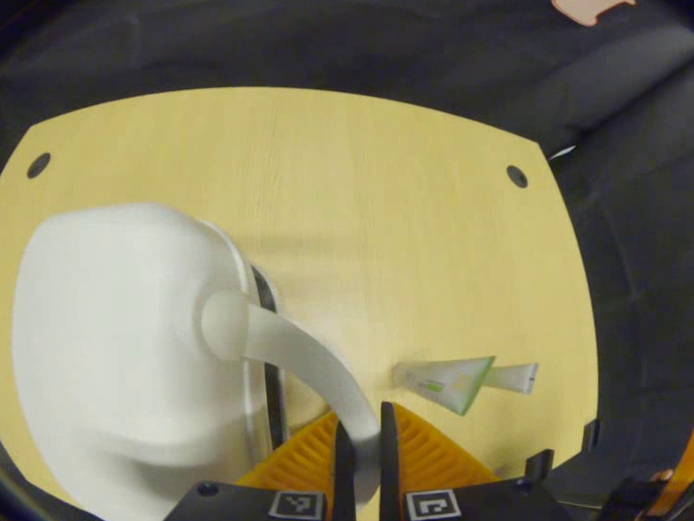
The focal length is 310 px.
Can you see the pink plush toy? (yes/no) No.
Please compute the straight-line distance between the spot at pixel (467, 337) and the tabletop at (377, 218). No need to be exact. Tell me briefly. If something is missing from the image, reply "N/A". approx 264 millimetres
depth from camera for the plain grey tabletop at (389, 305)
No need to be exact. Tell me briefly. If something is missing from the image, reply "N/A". N/A
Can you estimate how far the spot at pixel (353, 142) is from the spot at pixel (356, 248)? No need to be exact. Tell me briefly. I'd say 242 millimetres.
